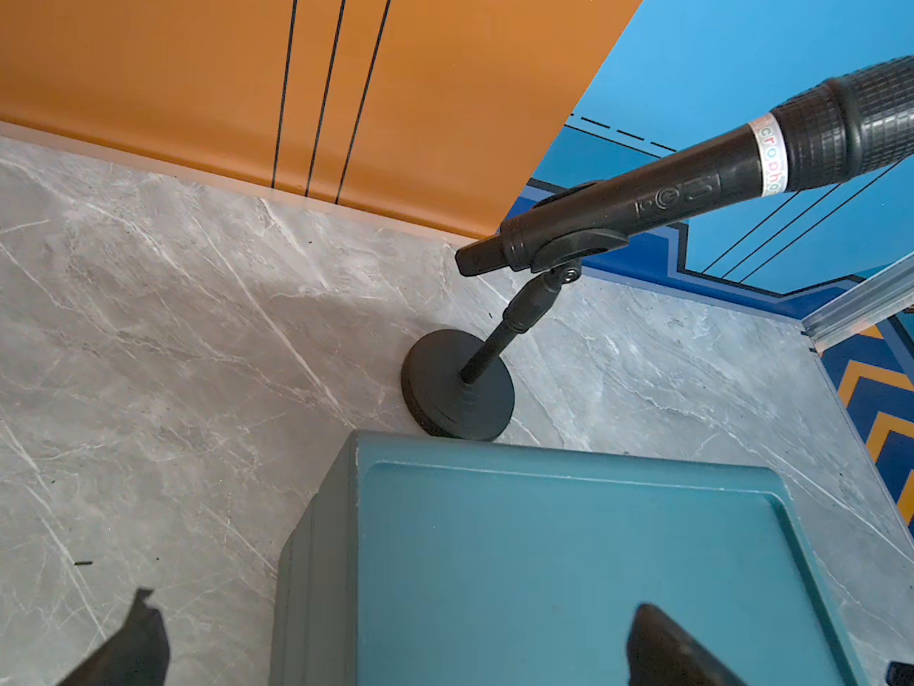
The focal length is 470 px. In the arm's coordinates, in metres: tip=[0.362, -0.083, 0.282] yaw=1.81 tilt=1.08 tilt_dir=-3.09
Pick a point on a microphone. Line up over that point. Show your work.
Microphone: pixel (884, 111)
Spot straight below the gripper: (348, 648)
Error right in the image ≈ 0.199 m
Error up in the image ≈ 0.187 m
Image right, in the arm's axes = (cos(yaw), sin(yaw)) = (cos(1.81), sin(1.81)) = (-0.237, 0.972)
Image up, in the arm's axes = (-sin(yaw), cos(yaw)) = (-0.972, -0.237)
Move = error right × image right + error up × image up = 0.199 × (-0.237, 0.972) + 0.187 × (-0.972, -0.237) = (-0.229, 0.149) m
Goal = tip + move = (0.362, -0.083) + (-0.229, 0.149) = (0.133, 0.066) m
Distance to move = √((-0.229)² + 0.149²) = 0.273 m
Already lined up (within 0.02 m)? 0.273 ≥ 0.02, so no
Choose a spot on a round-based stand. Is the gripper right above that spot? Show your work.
Round-based stand: pixel (466, 411)
Spot straight below the gripper: (348, 648)
Error right in the image ≈ 0.148 m
Error up in the image ≈ 0.192 m
Image right, in the arm's axes = (cos(yaw), sin(yaw)) = (cos(1.81), sin(1.81)) = (-0.237, 0.972)
Image up, in the arm's axes = (-sin(yaw), cos(yaw)) = (-0.972, -0.237)
Move = error right × image right + error up × image up = 0.148 × (-0.237, 0.972) + 0.192 × (-0.972, -0.237) = (-0.222, 0.098) m
Goal = tip + move = (0.362, -0.083) + (-0.222, 0.098) = (0.140, 0.015) m
Distance to move = √((-0.222)² + 0.098²) = 0.243 m
Lined up (within 0.02 m)? 0.243 ≥ 0.02, so no
